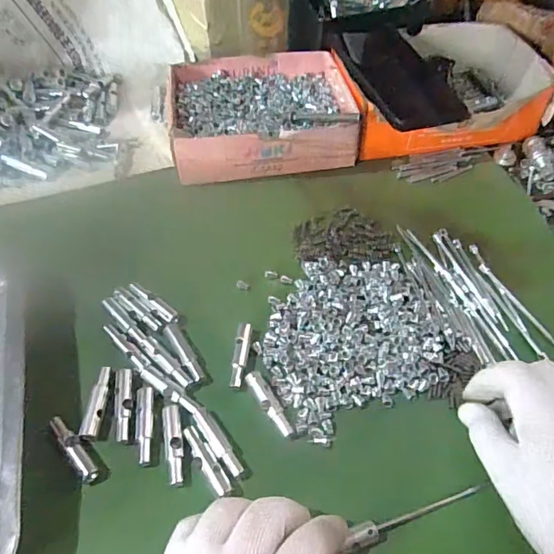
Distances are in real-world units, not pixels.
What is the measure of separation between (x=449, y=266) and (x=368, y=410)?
0.146m

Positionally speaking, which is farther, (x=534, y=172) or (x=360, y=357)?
(x=534, y=172)

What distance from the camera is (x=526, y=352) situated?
1.153ft

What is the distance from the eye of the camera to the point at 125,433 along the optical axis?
1.041 ft

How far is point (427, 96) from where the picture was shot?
58.9cm

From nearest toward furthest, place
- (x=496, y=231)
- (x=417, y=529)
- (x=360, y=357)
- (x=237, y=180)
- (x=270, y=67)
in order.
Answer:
(x=417, y=529) < (x=360, y=357) < (x=496, y=231) < (x=237, y=180) < (x=270, y=67)

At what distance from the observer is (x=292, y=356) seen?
35.0 cm

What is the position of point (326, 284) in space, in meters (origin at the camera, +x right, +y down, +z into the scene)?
(0.040, 0.006, 0.387)

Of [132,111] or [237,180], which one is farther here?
[132,111]

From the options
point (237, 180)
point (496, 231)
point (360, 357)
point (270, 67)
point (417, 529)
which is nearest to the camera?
point (417, 529)

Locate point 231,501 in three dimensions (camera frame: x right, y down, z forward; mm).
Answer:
(-25, 124, 262)

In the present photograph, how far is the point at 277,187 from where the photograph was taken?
0.456m

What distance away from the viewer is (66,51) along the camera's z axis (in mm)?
567

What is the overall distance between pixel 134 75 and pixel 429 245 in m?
0.403

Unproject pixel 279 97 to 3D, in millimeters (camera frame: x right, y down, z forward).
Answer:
(2, -193, 513)

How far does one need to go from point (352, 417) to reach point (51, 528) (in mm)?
197

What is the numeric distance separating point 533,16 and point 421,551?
0.546 metres

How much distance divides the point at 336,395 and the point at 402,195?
0.213m

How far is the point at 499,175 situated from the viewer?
46.3 centimetres

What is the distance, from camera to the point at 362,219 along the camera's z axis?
0.426 meters

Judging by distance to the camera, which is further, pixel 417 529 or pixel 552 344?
pixel 552 344

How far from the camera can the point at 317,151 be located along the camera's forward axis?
44.8cm

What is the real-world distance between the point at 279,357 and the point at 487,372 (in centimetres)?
14.2
